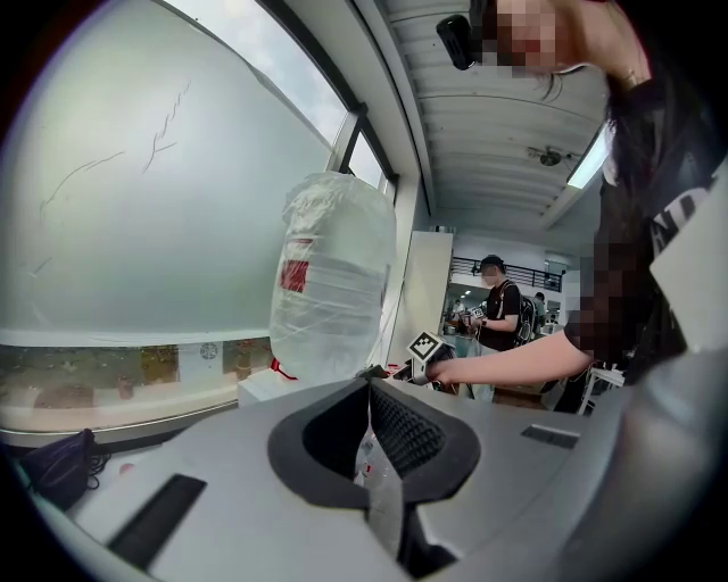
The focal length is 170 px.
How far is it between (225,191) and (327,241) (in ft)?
2.07

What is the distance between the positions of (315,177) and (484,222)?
3.14 meters

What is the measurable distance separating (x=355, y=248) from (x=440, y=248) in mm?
1508

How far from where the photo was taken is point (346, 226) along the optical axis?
0.30 meters

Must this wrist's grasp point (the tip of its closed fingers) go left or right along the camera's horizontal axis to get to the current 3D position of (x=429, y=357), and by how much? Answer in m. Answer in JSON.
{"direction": "right", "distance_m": 0.124}

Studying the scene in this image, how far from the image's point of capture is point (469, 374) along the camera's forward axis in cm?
32.6

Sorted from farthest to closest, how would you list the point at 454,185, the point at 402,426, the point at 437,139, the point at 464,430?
the point at 454,185
the point at 437,139
the point at 402,426
the point at 464,430

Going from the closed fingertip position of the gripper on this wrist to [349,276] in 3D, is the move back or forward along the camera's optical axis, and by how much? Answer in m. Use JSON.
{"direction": "forward", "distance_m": 0.196}

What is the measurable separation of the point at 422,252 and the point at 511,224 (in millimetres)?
2096

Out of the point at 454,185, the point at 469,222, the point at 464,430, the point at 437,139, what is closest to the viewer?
the point at 464,430

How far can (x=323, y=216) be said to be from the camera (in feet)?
0.95

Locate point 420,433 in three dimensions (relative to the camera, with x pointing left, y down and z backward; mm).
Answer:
(-23, 61, -60)

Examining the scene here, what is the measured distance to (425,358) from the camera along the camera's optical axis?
1.130ft

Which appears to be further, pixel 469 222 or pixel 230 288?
pixel 469 222

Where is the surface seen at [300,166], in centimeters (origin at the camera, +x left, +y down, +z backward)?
(37.6, -71.5, -80.6)

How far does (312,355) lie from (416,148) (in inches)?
83.27

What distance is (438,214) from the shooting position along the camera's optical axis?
279.4 cm

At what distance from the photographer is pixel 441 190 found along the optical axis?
7.517 feet

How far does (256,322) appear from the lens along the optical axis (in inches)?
30.41

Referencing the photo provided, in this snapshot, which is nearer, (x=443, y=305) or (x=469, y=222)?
(x=443, y=305)

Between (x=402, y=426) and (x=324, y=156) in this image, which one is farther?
(x=324, y=156)

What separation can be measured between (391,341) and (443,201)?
2419 millimetres

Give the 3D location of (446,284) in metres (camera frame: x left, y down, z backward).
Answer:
(-0.740, -0.076, -1.528)

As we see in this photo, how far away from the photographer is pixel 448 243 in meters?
1.55

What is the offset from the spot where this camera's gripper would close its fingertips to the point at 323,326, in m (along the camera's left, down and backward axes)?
(0.085, 0.007, -0.184)

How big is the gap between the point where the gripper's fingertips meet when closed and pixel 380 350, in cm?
168.4

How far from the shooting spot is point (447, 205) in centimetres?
260.2
